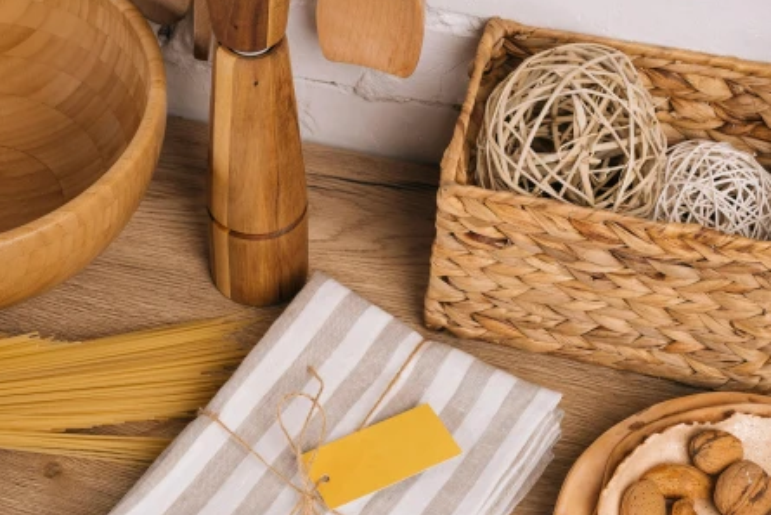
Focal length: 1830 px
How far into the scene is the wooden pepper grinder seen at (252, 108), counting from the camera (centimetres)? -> Close to 101.6 centimetres.
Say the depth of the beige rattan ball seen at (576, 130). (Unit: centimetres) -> Around 101.7 centimetres.
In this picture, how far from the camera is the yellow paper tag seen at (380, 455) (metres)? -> I'd estimate 1.015 metres.
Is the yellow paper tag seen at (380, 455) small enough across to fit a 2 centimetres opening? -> Nope.
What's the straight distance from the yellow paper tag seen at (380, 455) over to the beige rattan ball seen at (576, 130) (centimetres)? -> Somewhere around 21.0 centimetres.
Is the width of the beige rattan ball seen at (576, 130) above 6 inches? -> Nope.
